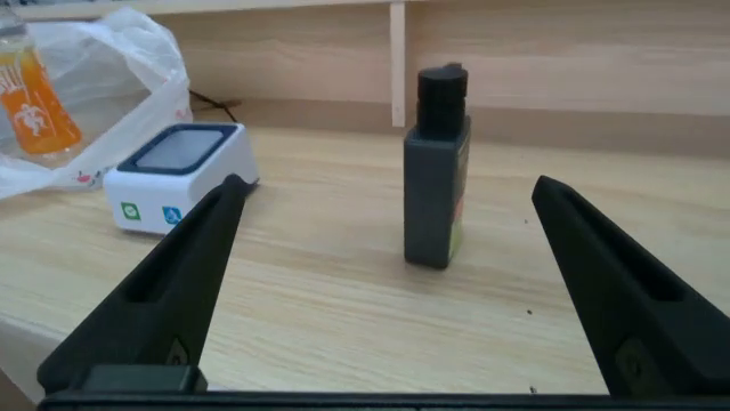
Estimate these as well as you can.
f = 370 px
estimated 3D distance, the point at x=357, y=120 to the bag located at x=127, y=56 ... 31 cm
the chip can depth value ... Not in this picture
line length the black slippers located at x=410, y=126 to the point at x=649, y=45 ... Not found
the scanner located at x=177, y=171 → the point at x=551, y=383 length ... 31 cm
